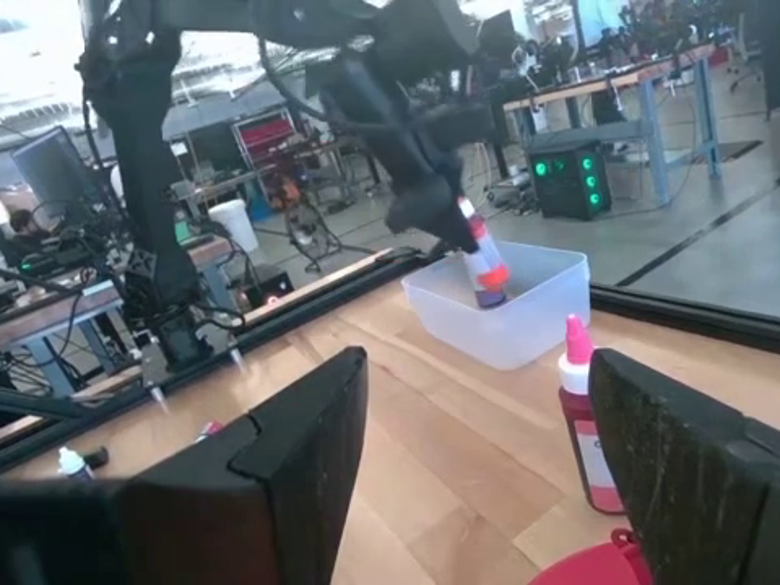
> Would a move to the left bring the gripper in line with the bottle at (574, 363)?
no
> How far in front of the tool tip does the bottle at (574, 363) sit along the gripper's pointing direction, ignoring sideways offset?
Roughly 15.1 centimeters.
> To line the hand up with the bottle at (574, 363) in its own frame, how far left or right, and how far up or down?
Right: 6.3 centimeters; down: 7.9 centimeters.
